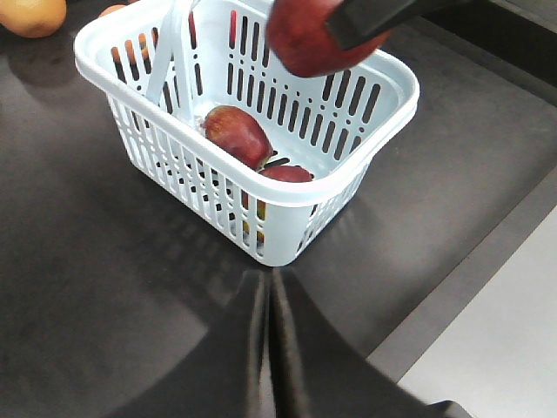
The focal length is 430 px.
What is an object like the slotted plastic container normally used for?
Holding or carrying things.

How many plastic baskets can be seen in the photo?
There is one plastic basket.

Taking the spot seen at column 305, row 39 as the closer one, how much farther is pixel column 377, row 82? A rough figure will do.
6 inches

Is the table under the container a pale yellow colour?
No, it's dark.

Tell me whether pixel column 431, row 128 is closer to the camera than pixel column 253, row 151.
no

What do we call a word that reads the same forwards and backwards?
It is called a palindrome.

